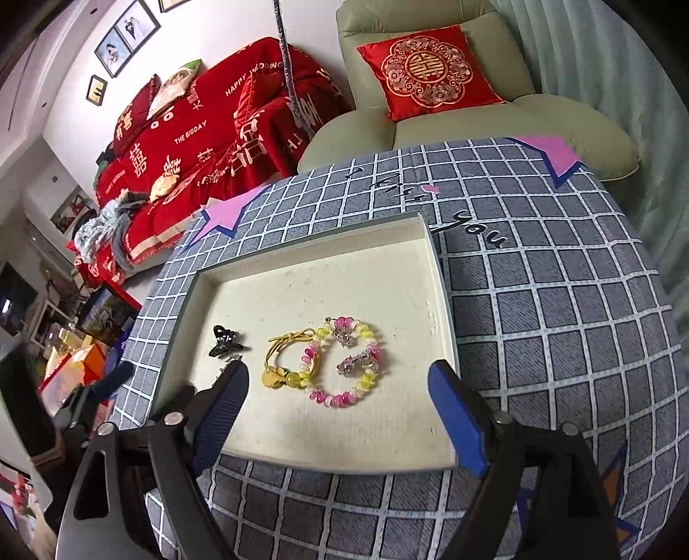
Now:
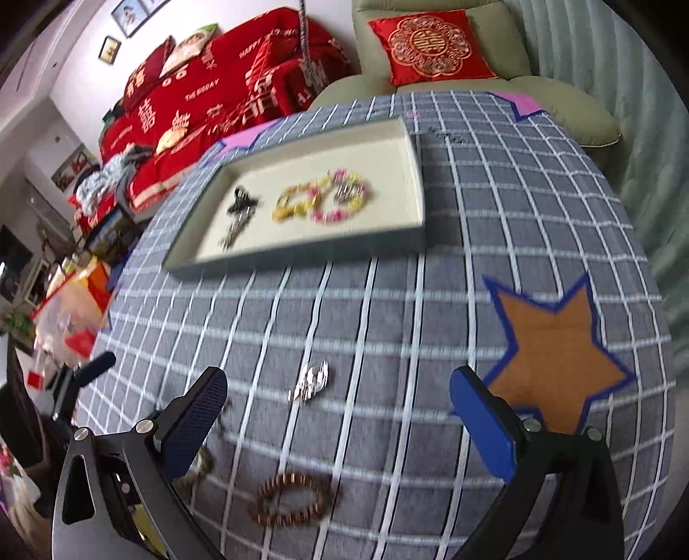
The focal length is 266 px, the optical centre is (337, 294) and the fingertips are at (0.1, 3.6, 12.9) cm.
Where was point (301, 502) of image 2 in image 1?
out of view
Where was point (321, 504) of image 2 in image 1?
out of view
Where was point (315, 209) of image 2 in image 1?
[313, 380]
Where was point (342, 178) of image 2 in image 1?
[345, 333]
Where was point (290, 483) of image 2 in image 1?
out of view
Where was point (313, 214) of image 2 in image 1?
[313, 393]
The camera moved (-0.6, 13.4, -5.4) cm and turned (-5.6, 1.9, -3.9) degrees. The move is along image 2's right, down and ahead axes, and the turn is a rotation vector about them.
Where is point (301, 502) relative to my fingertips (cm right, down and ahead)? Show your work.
In image 1: out of view, so can't triangulate
Estimated depth ≈ 13.7 cm
Right of the camera ≈ -2.4 cm
Down from the camera ≈ 14.0 cm
Offset = (right, down, depth) − fingertips = (-2.4, 14.0, 13.7) − (0.1, 3.6, 12.9) = (-2.5, 10.4, 0.8) cm
Would the fingertips close on that exact spot? no
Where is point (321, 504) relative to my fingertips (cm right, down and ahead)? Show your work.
In image 1: out of view, so can't triangulate
Estimated depth ≈ 12.9 cm
Right of the camera ≈ -1.0 cm
Down from the camera ≈ 13.3 cm
Offset = (right, down, depth) − fingertips = (-1.0, 13.3, 12.9) − (0.1, 3.6, 12.9) = (-1.1, 9.7, 0.0) cm
Would the fingertips close on that exact spot? no
